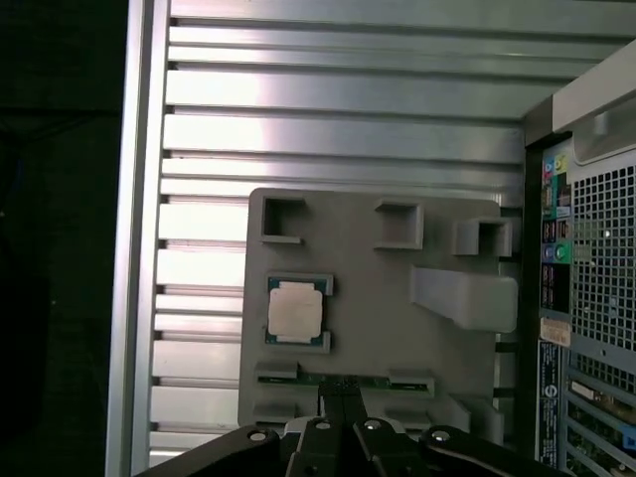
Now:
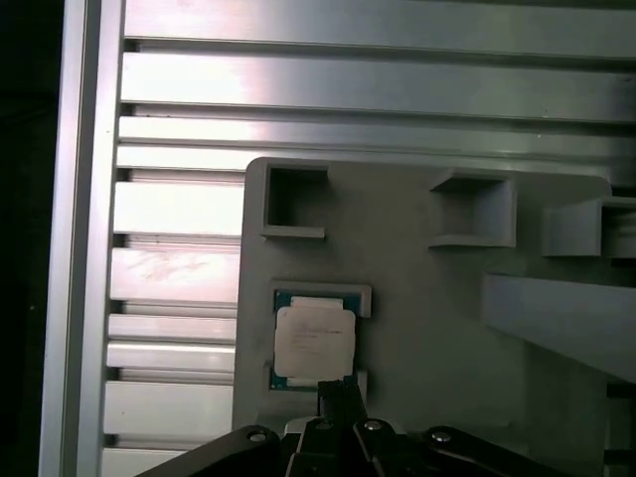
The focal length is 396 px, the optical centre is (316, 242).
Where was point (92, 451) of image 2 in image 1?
[145, 389]
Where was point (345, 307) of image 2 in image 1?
[315, 288]
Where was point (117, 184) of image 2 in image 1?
[161, 205]
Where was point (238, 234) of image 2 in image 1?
[243, 240]
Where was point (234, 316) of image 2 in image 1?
[240, 295]
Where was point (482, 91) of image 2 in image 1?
[412, 141]
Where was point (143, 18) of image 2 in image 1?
[178, 91]
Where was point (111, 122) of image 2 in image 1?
[157, 163]
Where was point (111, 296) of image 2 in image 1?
[157, 282]
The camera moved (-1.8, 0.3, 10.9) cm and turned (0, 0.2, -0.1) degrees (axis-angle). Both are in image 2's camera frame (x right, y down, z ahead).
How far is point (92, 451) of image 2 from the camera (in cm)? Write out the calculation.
Match in image 1: (145, 389)
Lens distortion: small
Without the rotation = (145, 389) rotated by (0, -0.2, 0.1) degrees = (143, 389)
Disparity in y = 389 - 451 = -62 px
Pixels from centre = 389 - 242 = 147 px
Depth = (focal length * move down - pixels from centre * move ahead) / disparity = (396 * 0.3 - 147 * 10.9) / (-62) = (118.8 - 1602.3) / (-62) = -1483.5 / (-62) = 23.9 cm
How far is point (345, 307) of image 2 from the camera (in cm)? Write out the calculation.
Match in image 1: (315, 288)
Lens distortion: small
Without the rotation = (315, 288) rotated by (0, -0.2, 0.1) degrees = (314, 288)
Disparity in x = 314 - 345 = -31 px
Pixels from centre = 314 - 316 = -2 px
Depth = (focal length * move right - pixels from centre * move ahead) / disparity = (396 * (-1.8) - (-2) * 10.9) / (-31) = (-712.8 - (-21.8)) / (-31) = -691 / (-31) = 22.3 cm
